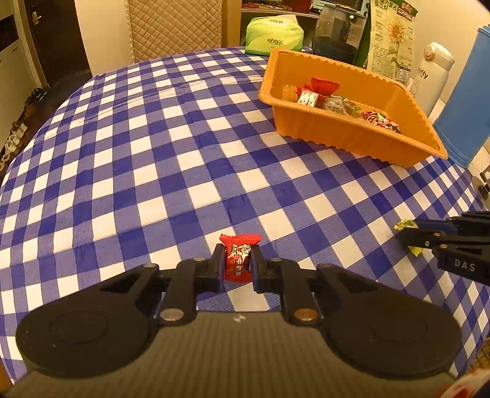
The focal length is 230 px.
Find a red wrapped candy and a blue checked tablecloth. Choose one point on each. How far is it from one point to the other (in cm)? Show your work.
Red wrapped candy: pixel (239, 256), depth: about 14.0 cm
Blue checked tablecloth: pixel (152, 152), depth: about 26.4 cm
Gap in the image plane: about 13.9 cm
Depth gap = 26.4 - 14.0 = 12.4 cm
Total distance = sqrt(gap in the image plane^2 + depth gap^2) = sqrt(13.9^2 + 12.4^2) = 18.6 cm
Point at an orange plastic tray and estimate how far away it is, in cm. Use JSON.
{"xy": [361, 141], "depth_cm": 25.5}
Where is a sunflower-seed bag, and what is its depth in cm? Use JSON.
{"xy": [390, 40], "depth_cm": 33.5}
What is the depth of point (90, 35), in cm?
79.3
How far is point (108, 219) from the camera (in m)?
0.21
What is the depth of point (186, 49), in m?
0.88
